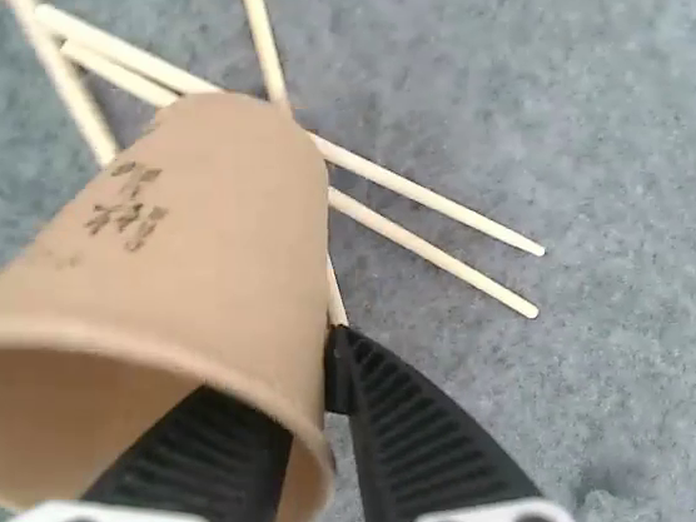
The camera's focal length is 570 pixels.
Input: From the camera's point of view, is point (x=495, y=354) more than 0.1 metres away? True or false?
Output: True
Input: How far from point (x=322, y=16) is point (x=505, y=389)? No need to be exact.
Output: 0.17 metres
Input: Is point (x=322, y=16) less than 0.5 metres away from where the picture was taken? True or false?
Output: True
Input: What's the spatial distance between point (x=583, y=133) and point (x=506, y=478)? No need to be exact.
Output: 0.21 metres
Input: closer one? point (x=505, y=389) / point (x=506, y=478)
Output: Point (x=506, y=478)
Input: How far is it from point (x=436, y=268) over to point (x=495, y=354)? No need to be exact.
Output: 0.05 metres
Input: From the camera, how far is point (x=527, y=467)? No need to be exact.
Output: 0.25 metres
